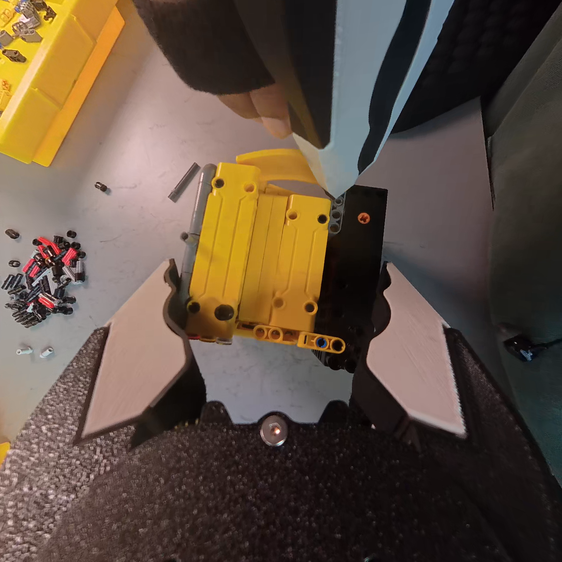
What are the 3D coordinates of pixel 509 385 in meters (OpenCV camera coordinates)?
(0.166, 0.076, 0.171)

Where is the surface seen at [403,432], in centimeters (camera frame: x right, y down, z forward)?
(3.2, 3.9, 6.1)

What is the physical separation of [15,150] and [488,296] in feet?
1.40

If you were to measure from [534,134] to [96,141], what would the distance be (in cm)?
38.1

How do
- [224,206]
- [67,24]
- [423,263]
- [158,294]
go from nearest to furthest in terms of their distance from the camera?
[158,294], [224,206], [423,263], [67,24]

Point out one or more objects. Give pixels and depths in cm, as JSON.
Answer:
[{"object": "yellow-and-black plastic brick assembly", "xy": [261, 258], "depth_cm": 12.4}]

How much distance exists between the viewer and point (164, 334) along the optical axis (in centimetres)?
8.1

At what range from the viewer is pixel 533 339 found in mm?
136

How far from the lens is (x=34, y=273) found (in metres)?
0.24

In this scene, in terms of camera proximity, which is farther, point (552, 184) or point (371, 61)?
point (552, 184)

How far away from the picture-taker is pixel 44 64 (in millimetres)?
210

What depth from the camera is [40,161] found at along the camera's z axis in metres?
0.25

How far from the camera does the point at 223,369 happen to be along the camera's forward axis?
0.20m

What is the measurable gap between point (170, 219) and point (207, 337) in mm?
164

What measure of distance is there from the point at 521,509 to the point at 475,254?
0.19 m

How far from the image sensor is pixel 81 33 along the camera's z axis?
0.22m

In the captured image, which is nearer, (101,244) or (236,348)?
(236,348)

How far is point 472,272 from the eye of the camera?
7.28 inches
